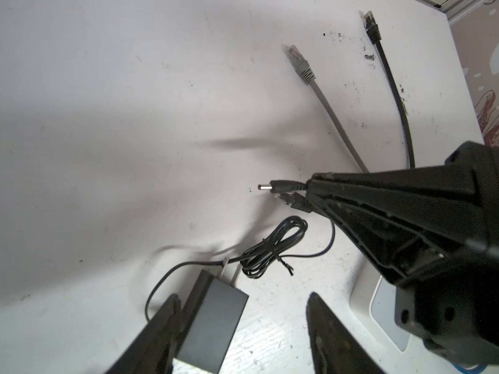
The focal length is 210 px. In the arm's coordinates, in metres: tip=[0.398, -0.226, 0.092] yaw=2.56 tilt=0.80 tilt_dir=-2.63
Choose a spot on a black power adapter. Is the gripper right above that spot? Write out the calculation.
Black power adapter: at (213, 318)
Going straight down, the gripper lands at: (205, 280)
Offset right in the picture: about 0.007 m
Offset up in the picture: about -0.023 m
Picture right, in the arm's axes = (cos(yaw), sin(yaw)) = (cos(2.56), sin(2.56)) = (-0.836, 0.549)
Picture up, in the arm's axes = (-sin(yaw), cos(yaw)) = (-0.549, -0.836)
Move = offset right * picture right + offset up * picture up = 0.007 * (-0.836, 0.549) + (-0.023) * (-0.549, -0.836) = (0.007, 0.023) m
Target = tip + move = (0.398, -0.226) + (0.007, 0.023) = (0.405, -0.203) m
Length of the move = sqrt(0.007^2 + 0.023^2) = 0.024 m
Lined up (within 0.02 m)? 0.024 >= 0.02, so no
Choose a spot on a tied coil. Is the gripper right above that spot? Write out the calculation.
Tied coil: at (271, 249)
Going straight down, the gripper lands at: (205, 280)
Offset right in the picture: about 0.053 m
Offset up in the picture: about 0.017 m
Picture right, in the arm's axes = (cos(yaw), sin(yaw)) = (cos(2.56), sin(2.56)) = (-0.836, 0.549)
Picture up, in the arm's axes = (-sin(yaw), cos(yaw)) = (-0.549, -0.836)
Move = offset right * picture right + offset up * picture up = 0.053 * (-0.836, 0.549) + 0.017 * (-0.549, -0.836) = (-0.054, 0.015) m
Target = tip + move = (0.398, -0.226) + (-0.054, 0.015) = (0.344, -0.211) m
Length of the move = sqrt((-0.054)^2 + 0.015^2) = 0.056 m
Lined up (within 0.02 m)? 0.056 >= 0.02, so no
